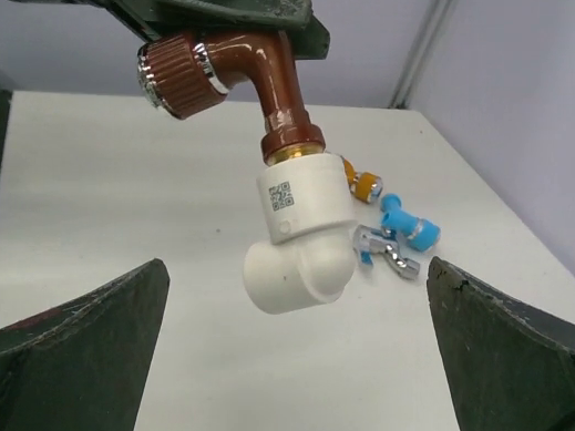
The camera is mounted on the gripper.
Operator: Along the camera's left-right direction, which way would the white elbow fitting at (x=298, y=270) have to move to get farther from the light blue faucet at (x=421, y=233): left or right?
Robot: Left.
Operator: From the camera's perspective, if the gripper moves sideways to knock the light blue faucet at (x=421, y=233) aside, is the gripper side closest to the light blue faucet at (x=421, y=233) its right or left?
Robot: Right.
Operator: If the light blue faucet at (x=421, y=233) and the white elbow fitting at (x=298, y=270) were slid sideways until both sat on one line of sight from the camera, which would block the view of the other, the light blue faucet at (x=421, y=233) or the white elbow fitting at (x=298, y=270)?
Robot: The white elbow fitting.
